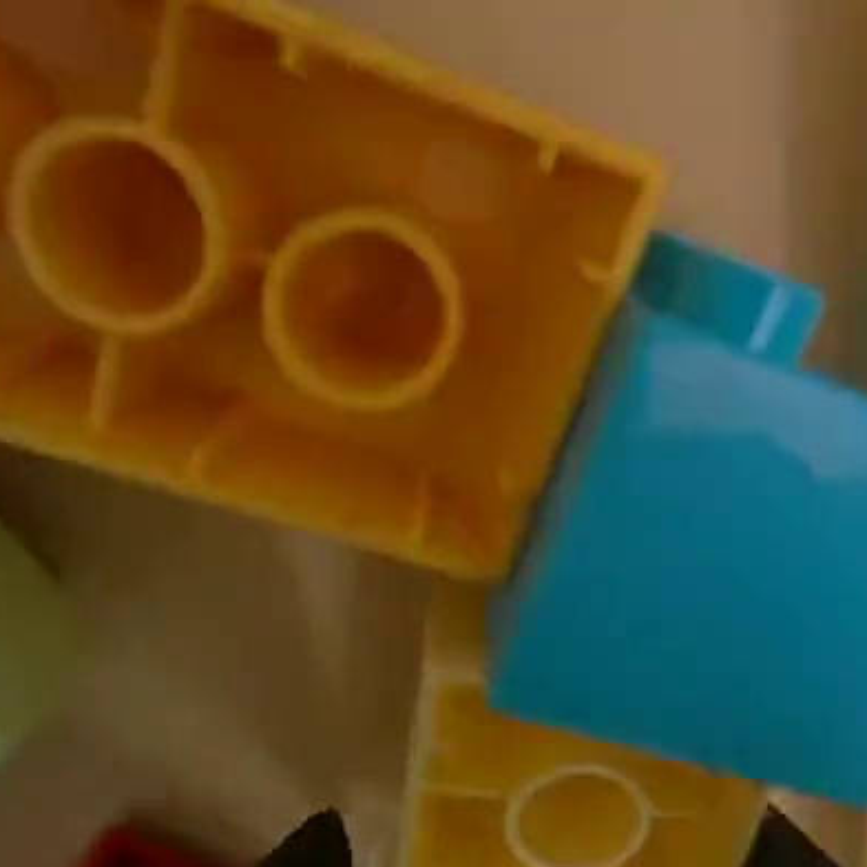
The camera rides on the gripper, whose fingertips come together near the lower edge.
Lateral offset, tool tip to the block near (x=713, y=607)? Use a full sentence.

Measured sideways from the fingers, the position of the block near (x=713, y=607) is 11mm right.

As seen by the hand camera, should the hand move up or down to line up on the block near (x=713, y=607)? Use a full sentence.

Judging by the wrist camera, the tool tip reaches alignment with the block near (x=713, y=607) by moving up.

